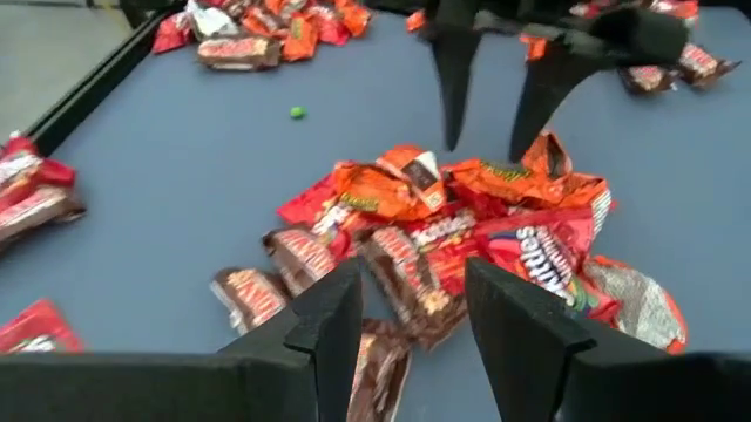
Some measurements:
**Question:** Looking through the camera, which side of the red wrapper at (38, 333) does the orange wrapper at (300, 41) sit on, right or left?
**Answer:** right

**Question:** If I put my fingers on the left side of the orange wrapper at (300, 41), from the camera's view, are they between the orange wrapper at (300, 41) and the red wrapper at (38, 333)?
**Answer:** yes

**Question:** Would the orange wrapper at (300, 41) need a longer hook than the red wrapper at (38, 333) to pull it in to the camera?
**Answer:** yes

